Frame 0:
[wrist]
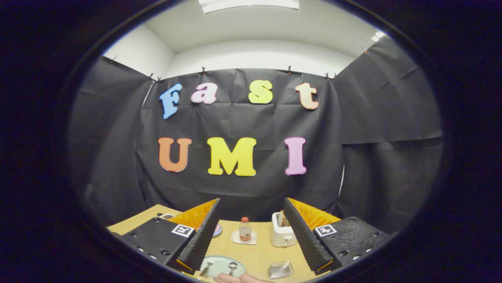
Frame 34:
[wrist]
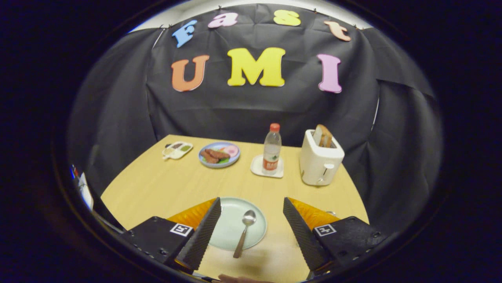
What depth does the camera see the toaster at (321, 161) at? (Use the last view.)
0.362 meters

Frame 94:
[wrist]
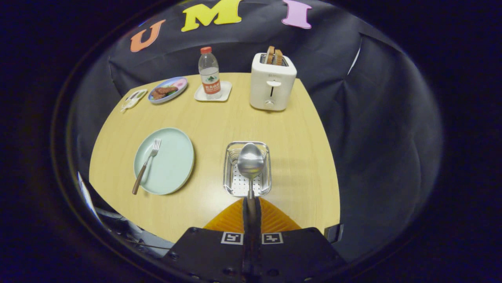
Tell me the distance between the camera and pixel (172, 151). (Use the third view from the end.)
0.849 meters

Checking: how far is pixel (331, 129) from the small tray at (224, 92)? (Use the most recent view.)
0.735 meters

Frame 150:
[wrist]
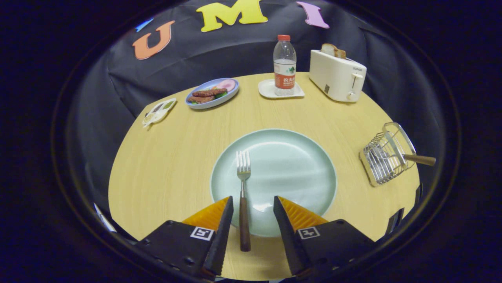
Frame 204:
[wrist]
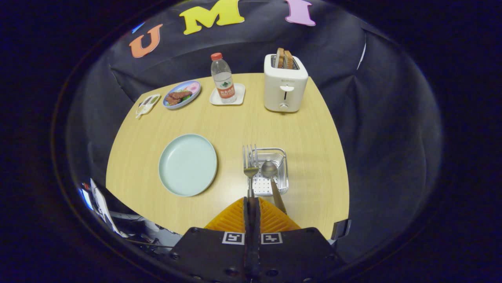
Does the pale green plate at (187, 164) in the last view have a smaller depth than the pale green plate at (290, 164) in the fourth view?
no

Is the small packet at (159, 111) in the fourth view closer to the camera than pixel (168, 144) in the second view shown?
yes

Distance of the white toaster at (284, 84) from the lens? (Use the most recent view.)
0.292 meters

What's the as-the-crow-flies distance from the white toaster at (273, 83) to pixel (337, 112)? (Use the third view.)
0.644 meters

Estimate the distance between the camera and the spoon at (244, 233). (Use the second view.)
0.259 meters

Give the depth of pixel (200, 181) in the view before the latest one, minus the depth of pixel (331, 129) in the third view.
-0.537 meters

